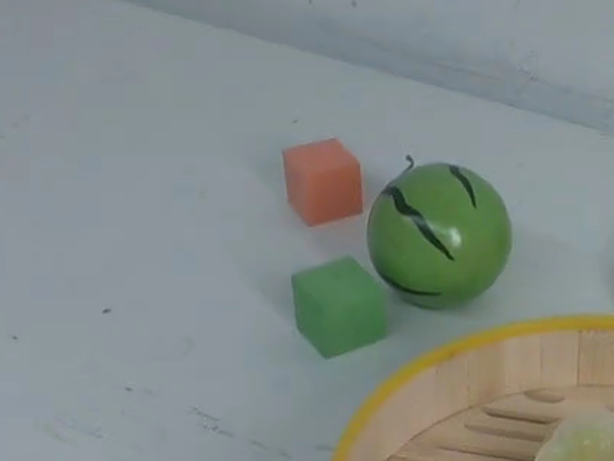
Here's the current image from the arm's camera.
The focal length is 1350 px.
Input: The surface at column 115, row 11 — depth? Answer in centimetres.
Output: 113.5
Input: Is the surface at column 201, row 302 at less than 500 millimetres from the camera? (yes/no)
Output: No
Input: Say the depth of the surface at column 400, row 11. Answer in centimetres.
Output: 98.5
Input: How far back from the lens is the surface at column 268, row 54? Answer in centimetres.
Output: 104.5
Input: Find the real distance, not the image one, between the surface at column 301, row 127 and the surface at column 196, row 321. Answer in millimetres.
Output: 234
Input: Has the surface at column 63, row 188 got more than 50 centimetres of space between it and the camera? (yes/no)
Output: Yes
